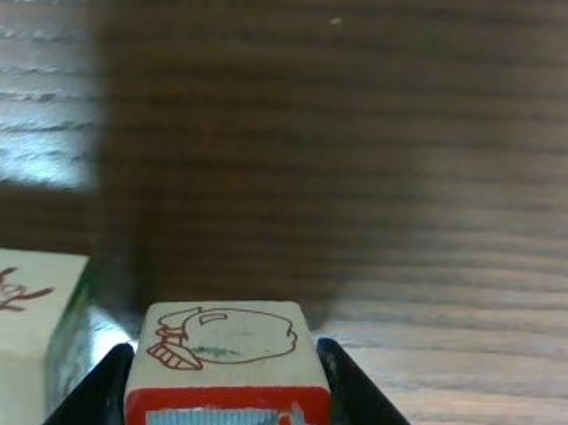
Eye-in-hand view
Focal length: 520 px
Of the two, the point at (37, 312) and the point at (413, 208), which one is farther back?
The point at (413, 208).
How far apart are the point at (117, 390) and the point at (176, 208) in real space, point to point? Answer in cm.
3.4 centimeters.
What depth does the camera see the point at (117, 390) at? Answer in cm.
7.4 centimeters.
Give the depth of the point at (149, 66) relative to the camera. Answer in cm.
8.5 centimeters.
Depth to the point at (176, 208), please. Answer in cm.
9.4 centimeters.
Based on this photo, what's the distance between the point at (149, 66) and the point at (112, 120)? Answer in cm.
1.1 centimeters.
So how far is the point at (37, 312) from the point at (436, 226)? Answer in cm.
7.3 centimeters.
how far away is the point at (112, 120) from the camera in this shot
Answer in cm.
8.7 centimeters.
